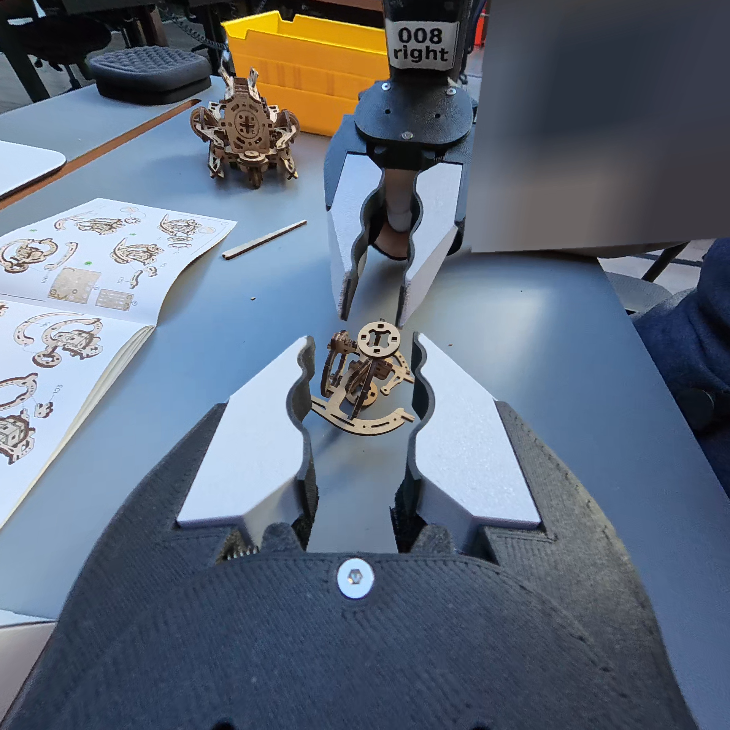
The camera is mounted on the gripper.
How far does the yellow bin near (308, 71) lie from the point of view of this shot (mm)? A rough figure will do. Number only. 411
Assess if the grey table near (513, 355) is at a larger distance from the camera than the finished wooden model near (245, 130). no
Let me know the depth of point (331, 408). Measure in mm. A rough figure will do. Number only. 162
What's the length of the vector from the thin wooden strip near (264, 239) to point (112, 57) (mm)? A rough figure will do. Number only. 487
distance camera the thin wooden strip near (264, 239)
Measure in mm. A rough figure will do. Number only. 289
